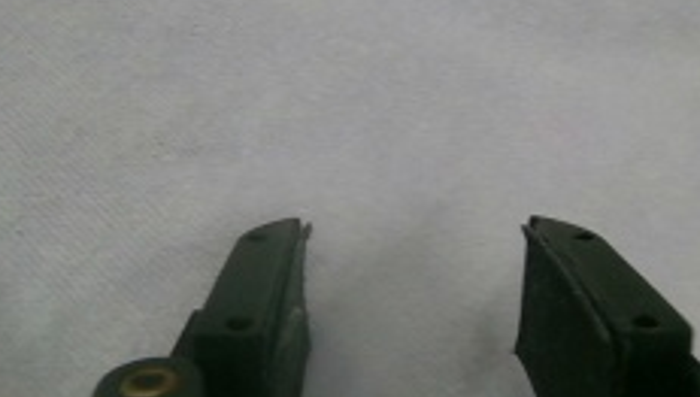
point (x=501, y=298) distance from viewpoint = 0.121 m
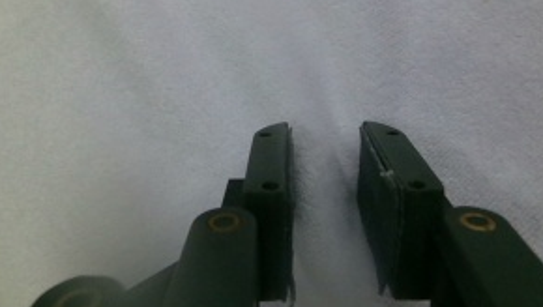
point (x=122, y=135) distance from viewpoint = 0.150 m
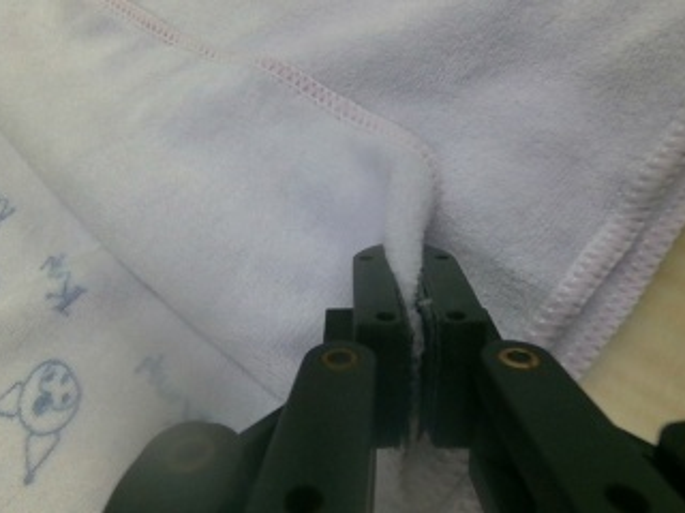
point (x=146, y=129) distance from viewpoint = 0.181 m
